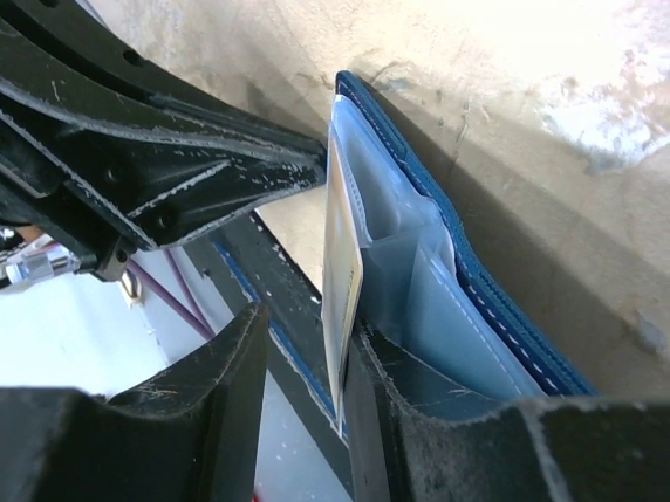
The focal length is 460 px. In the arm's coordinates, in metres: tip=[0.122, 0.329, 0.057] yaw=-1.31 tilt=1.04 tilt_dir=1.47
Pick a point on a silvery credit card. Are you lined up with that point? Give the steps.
Silvery credit card: at (343, 263)
Where the gripper would land if lowered straight down: (405, 269)
Error right in the image ≈ 0.006 m, after correcting for the viewing angle (in raw pixels, the point is left of the landing spot)
Error up in the image ≈ 0.017 m
Image right, in the arm's axes = (cos(yaw), sin(yaw)) = (cos(-1.31), sin(-1.31)) = (0.258, -0.966)
Image up, in the arm's axes = (-sin(yaw), cos(yaw)) = (0.966, 0.258)
Move = error right × image right + error up × image up = 0.006 × (0.258, -0.966) + 0.017 × (0.966, 0.258) = (0.018, -0.001) m
Goal = tip + move = (0.122, 0.329) + (0.018, -0.001) = (0.140, 0.328) m
Length of the move = √(0.018² + (-0.001)²) = 0.018 m
Lined up (within 0.02 m)? 0.018 < 0.02, so yes
